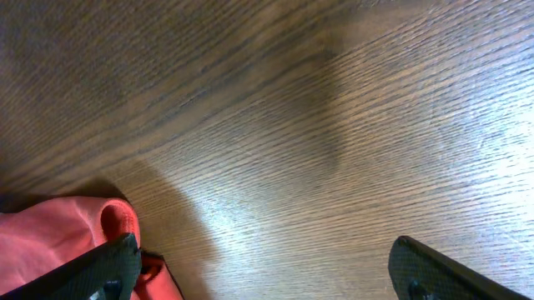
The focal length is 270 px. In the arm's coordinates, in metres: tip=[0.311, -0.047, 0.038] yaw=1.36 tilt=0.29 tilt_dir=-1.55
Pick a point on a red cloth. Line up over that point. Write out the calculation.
Red cloth: pixel (48, 233)
Spot straight below the gripper: (292, 173)
Offset right in the image ≈ -0.170 m
Offset up in the image ≈ -0.071 m
Image right, in the arm's axes = (cos(yaw), sin(yaw)) = (cos(1.36), sin(1.36)) = (0.209, 0.978)
Image up, in the arm's axes = (-sin(yaw), cos(yaw)) = (-0.978, 0.209)
Move = offset right × image right + offset up × image up = -0.170 × (0.209, 0.978) + (-0.071) × (-0.978, 0.209) = (0.034, -0.181) m
Goal = tip + move = (0.311, -0.047) + (0.034, -0.181) = (0.345, -0.228) m
Distance to move = √(0.034² + (-0.181)²) = 0.184 m
Lined up already (within 0.02 m)? 0.184 ≥ 0.02, so no
